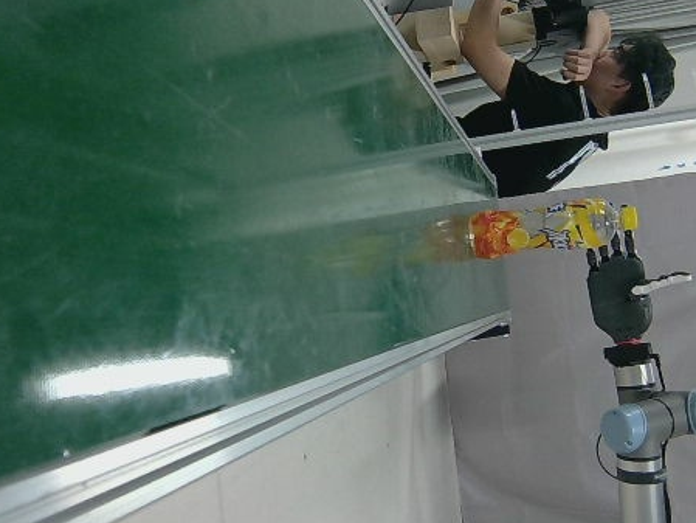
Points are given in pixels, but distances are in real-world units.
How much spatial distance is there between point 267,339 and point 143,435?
88 millimetres

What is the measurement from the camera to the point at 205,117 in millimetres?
253

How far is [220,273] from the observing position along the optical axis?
9.91 inches

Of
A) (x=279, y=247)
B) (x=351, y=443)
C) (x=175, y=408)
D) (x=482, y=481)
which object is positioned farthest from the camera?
(x=482, y=481)

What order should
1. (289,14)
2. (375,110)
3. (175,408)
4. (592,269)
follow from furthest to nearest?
(592,269)
(375,110)
(289,14)
(175,408)

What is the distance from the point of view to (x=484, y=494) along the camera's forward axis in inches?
67.29

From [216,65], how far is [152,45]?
4.3cm

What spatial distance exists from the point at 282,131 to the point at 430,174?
1.398 feet

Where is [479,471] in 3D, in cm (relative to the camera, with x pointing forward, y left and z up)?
(171.2, -31.8, -50.5)

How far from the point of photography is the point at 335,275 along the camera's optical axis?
377mm

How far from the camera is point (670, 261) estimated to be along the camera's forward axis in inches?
62.47

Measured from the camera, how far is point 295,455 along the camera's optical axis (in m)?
0.814

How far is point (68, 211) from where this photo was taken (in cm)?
18.0

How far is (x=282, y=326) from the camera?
0.299 metres

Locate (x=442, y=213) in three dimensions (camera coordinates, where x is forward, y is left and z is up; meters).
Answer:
(0.790, -0.105, 0.054)

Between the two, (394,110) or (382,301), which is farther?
(394,110)

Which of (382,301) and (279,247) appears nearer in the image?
(279,247)

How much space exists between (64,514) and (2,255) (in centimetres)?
6.1

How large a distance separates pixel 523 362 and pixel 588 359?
15.1cm

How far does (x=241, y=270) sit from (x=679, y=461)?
1584 mm

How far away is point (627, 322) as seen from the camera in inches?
49.71

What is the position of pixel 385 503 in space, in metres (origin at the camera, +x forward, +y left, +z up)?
(1.115, -0.058, -0.376)

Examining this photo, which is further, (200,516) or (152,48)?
(200,516)
